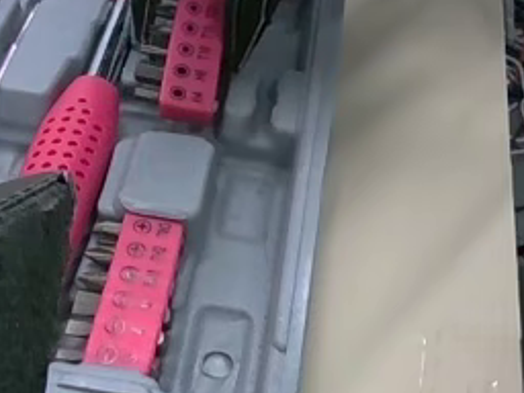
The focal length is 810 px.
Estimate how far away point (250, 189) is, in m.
0.231
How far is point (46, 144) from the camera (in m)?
0.217
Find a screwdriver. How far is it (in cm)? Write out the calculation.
Position in the image: (76, 140)
Endpoints: (54, 106), (116, 125)
Size in the image = √((116 − 54)² + (125 − 106)²) = 65 px
Real size ≈ 1.8 cm
Distance from the camera = focal length × real size / size in the image = 810 × 1.8 / 65 = 22.4 cm
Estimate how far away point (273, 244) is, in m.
0.218
